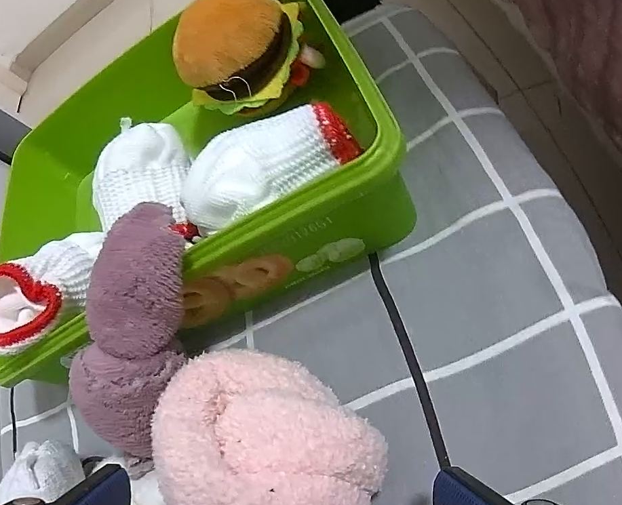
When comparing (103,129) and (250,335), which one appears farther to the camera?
(103,129)

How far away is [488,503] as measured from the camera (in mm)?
88

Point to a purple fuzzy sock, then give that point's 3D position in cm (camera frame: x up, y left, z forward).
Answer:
[134,298], at (-1.7, 6.9, 18.6)

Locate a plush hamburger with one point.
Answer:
[239, 51]

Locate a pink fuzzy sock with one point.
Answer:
(270, 461)

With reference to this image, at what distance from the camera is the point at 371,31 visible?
30.2 centimetres

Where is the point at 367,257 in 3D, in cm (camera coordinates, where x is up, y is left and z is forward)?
(-0.2, -2.6, 22.7)

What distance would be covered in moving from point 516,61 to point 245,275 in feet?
1.890

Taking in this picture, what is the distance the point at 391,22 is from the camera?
0.980 ft

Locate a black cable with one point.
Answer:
[405,346]

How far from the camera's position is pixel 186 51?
25.9cm

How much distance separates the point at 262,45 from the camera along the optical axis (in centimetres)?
25.1

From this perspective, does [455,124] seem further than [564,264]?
Yes

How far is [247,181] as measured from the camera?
0.194 m

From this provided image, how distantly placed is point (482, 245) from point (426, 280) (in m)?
0.029

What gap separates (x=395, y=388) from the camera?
0.196 metres

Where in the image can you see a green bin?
(317,237)

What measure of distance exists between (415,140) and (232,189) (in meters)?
0.102

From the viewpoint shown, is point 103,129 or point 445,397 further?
point 103,129

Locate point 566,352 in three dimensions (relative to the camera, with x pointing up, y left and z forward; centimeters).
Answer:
(-3.4, -9.8, 17.0)

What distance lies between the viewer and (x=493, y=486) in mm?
162

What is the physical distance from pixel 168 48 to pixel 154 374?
23.4 centimetres
